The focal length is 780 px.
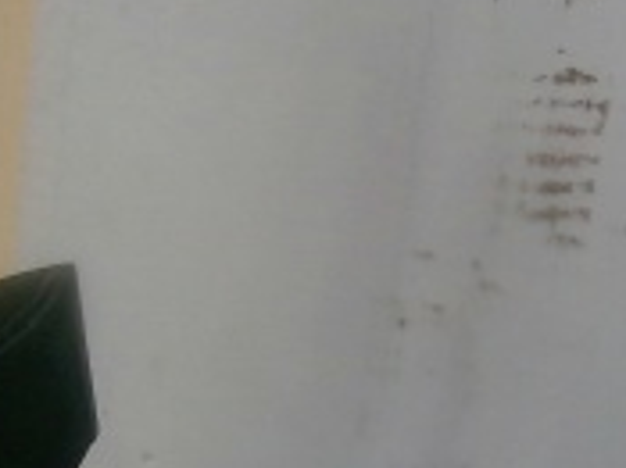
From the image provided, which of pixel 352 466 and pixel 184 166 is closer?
pixel 352 466

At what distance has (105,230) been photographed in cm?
38.9

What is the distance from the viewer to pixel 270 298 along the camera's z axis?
359mm

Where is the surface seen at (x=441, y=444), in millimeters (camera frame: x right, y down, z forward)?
(57, 93, 334)

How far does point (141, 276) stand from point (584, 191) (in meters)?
0.210

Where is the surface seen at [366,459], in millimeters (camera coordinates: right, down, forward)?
(25, 102, 346)

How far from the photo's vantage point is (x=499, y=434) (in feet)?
1.066

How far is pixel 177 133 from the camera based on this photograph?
373 millimetres

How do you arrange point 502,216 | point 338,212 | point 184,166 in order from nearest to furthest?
point 502,216, point 338,212, point 184,166

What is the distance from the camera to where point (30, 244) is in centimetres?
40.4

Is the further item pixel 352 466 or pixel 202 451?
pixel 202 451

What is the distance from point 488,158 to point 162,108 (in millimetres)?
155

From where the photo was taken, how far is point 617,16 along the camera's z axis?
30.4 centimetres

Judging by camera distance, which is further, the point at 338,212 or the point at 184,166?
the point at 184,166

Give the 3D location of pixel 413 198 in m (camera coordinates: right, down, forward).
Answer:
(0.044, -0.015, 0.335)

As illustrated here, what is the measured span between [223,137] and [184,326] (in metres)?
0.092

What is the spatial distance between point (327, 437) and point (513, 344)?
0.096 m

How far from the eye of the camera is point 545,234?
0.316 meters

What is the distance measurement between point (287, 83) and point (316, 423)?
155 millimetres

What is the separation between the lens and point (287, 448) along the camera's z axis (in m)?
0.359

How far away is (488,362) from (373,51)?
0.468ft

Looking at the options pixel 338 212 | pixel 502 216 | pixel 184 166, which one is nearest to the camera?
pixel 502 216

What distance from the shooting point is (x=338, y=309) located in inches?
13.71
